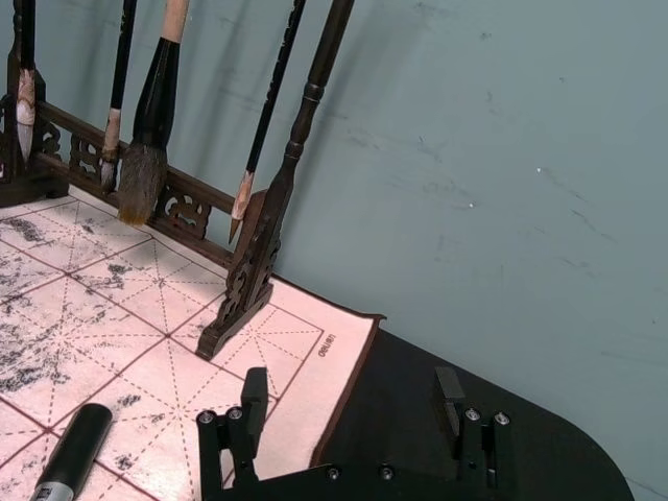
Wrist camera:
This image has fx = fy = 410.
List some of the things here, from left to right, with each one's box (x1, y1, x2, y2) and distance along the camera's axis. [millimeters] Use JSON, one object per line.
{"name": "wooden brush stand", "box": [0, 0, 353, 360], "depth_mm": 330}
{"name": "white calligraphy practice mat", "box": [0, 187, 379, 501], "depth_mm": 311}
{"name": "calligraphy brush", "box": [16, 0, 35, 163], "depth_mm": 327}
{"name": "black marker", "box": [30, 403, 112, 501], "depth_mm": 197}
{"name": "calligraphy brush", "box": [100, 0, 137, 193], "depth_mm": 323}
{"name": "calligraphy brush", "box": [117, 0, 189, 225], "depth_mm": 298}

